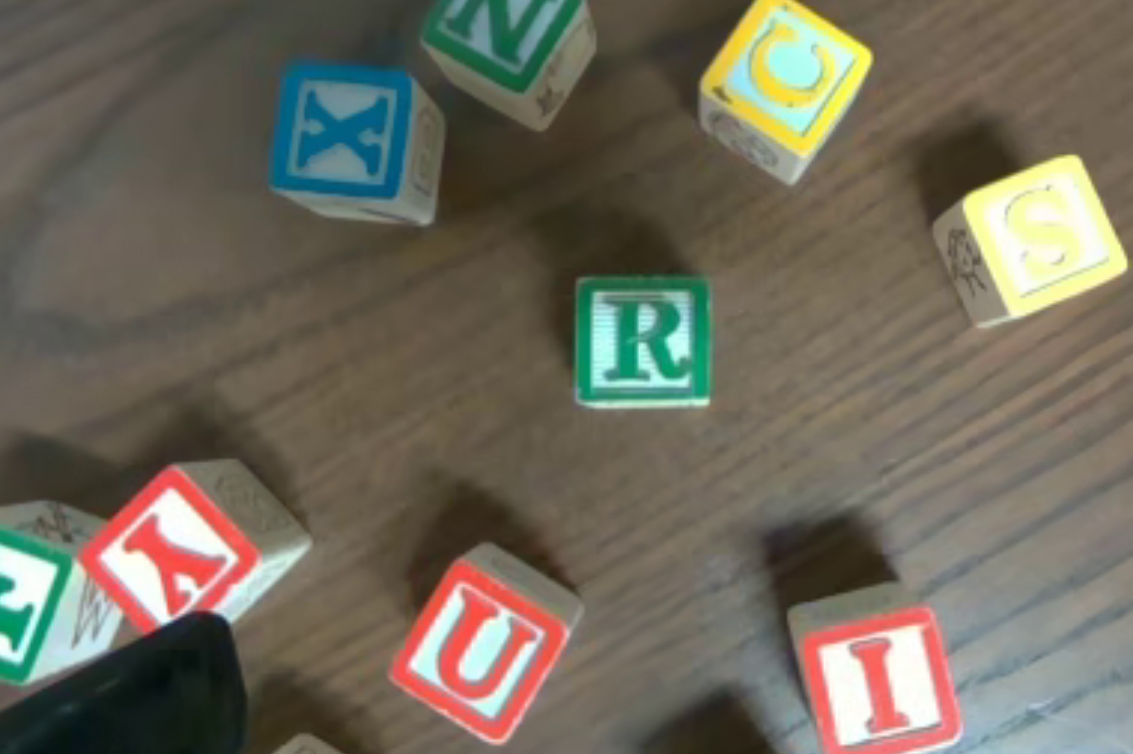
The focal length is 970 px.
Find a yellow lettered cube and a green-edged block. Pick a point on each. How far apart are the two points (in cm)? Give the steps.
Yellow lettered cube: at (782, 84), depth ≈ 21.9 cm
Green-edged block: at (642, 359), depth ≈ 21.4 cm
Gap across the image ≈ 6.9 cm
Depth gap = 21.9 - 21.4 = 0.5 cm
Distance = sqrt(gap across the image^2 + depth gap^2) = sqrt(6.9^2 + 0.5^2) = 6.9 cm
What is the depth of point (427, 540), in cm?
24.1
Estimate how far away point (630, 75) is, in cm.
25.1
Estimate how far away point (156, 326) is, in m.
0.245
